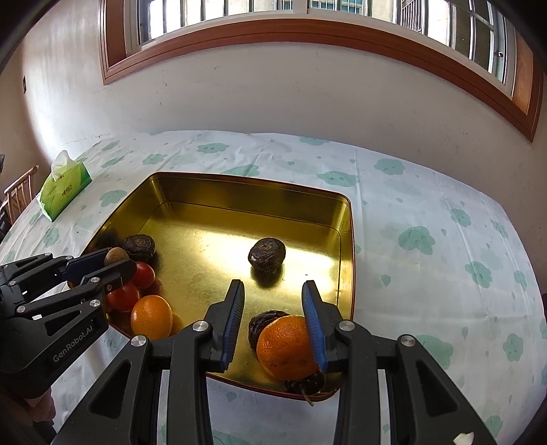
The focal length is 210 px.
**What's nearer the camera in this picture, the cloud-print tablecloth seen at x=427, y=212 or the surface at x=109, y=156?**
The cloud-print tablecloth seen at x=427, y=212.

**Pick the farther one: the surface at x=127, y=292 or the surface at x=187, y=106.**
The surface at x=187, y=106.

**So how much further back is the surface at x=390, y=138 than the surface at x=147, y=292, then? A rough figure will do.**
26 cm.

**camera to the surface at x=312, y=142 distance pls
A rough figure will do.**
38 cm.

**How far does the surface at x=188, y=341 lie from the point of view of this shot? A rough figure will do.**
7 cm.

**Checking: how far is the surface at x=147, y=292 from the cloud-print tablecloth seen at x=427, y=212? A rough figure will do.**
38 cm.

